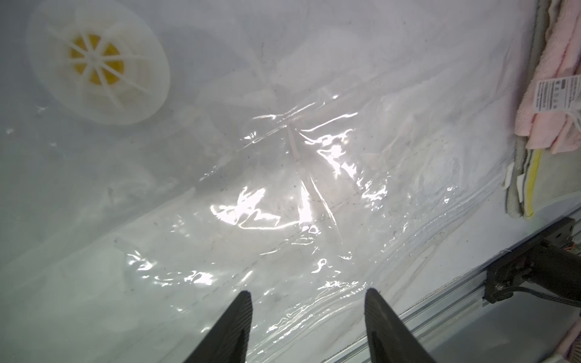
(1) to point at the round white cap near [97, 63] how must the gripper move in left right and up down
Solution: The move is 99mm to the left and 92mm up.
(2) In the gripper's own frame, what is the left/right and up/down move toward the vacuum bag near [267, 201]?
Solution: Approximately 23mm to the left and 7mm up.
(3) From this vantage point, how far off is the round white cap near [97, 63]?
Solution: I'd estimate 100mm.
